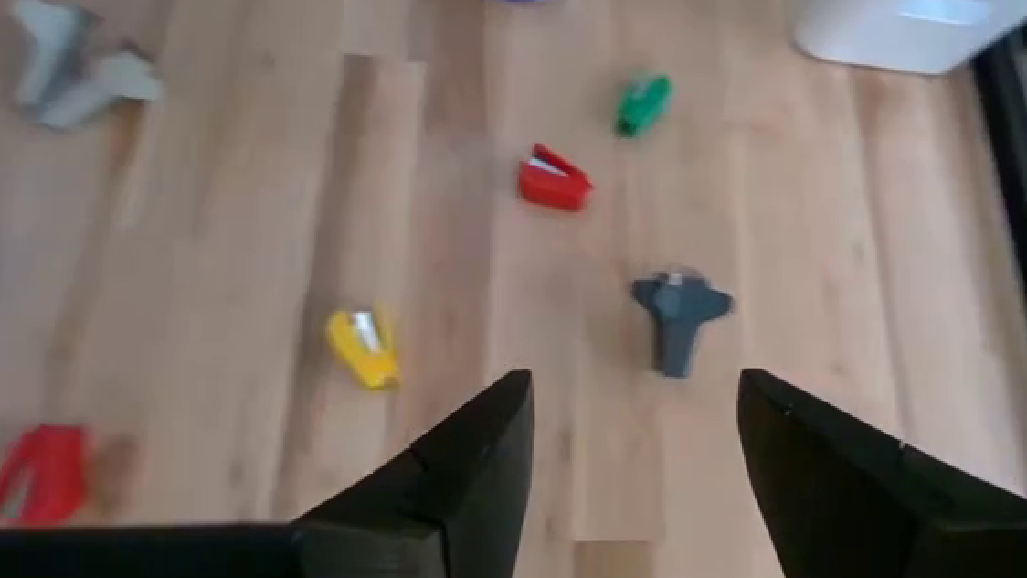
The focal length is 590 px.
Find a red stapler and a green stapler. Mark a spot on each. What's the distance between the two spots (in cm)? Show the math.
Red stapler: at (556, 178), depth ≈ 30.6 cm
Green stapler: at (642, 101), depth ≈ 33.0 cm
Offset across the image ≈ 6.7 cm
Depth offset = 33.0 − 30.6 = 2.4 cm
Total distance = √(offset across the image² + depth offset²) = √(6.7² + 2.4²) = 7.1 cm
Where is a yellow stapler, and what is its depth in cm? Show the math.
Pixel: (362, 348)
Opposite edges: (343, 309), (383, 388)
Span in the image = √((383 − 343)² + (388 − 309)²) = 89 px
Physical span ≈ 3.9 cm
Distance from the camera = focal length × physical span / span in the image = 590 × 3.9 / 89 = 25.9 cm
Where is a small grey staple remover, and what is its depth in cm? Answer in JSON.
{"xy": [678, 311], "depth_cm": 27.0}
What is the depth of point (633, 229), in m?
0.322
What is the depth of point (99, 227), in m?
0.273
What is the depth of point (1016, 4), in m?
0.331
